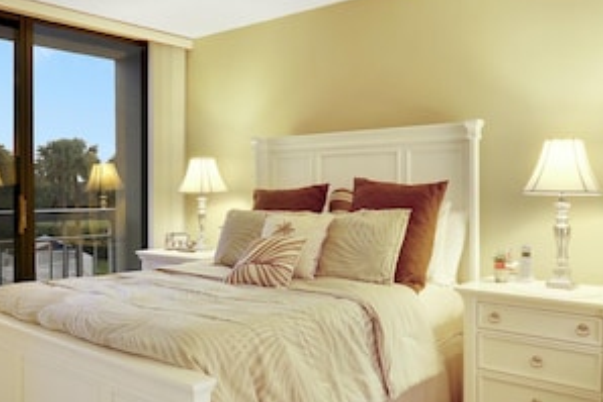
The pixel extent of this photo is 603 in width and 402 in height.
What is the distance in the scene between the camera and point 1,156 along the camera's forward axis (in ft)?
13.9

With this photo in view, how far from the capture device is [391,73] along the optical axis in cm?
404

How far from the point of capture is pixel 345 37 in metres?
4.25

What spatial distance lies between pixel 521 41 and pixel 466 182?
81 cm

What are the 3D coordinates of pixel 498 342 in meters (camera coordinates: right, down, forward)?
(0.91, 0.66, 2.97)

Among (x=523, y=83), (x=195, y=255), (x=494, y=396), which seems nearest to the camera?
(x=494, y=396)

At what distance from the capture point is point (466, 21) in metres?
3.71

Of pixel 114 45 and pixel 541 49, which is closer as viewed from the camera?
pixel 541 49

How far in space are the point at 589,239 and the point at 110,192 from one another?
3477 millimetres

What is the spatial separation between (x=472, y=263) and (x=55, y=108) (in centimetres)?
310

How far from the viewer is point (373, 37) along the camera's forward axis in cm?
412

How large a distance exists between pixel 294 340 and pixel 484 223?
177 centimetres

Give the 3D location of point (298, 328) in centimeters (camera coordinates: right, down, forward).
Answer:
(-2, 47, 230)

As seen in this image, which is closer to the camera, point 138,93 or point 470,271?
point 470,271

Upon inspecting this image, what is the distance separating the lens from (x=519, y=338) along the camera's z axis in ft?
9.55

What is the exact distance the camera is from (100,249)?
16.3 feet

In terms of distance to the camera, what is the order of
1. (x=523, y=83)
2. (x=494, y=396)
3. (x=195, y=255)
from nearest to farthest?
1. (x=494, y=396)
2. (x=523, y=83)
3. (x=195, y=255)

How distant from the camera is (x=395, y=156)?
385 centimetres

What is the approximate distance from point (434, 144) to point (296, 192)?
871 millimetres

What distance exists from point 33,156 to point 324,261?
236 cm

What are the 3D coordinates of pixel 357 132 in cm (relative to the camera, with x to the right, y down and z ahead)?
(34, -43, 401)

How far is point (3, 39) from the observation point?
13.8 ft
